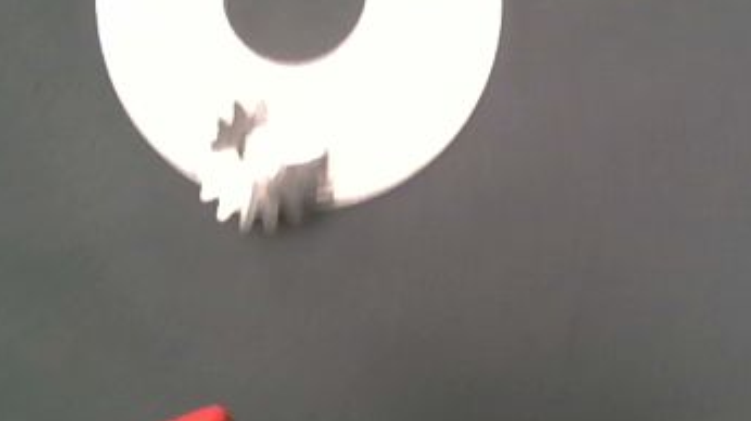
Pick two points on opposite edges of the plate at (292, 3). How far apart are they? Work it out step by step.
Physical span ~ 13.9 cm
Endpoints: (96, 3), (502, 3)
Span in the image = 502 - 96 = 406 px
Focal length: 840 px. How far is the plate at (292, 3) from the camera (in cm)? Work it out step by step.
Depth = focal length * physical span / span in the image = 840 * 13.9 / 406 = 28.8 cm
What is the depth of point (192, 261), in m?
0.290
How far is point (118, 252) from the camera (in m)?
0.293
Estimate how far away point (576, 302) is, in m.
0.284
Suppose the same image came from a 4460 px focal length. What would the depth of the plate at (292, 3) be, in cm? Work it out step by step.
Depth = focal length * physical span / span in the image = 4460 * 13.9 / 406 = 152.7 cm
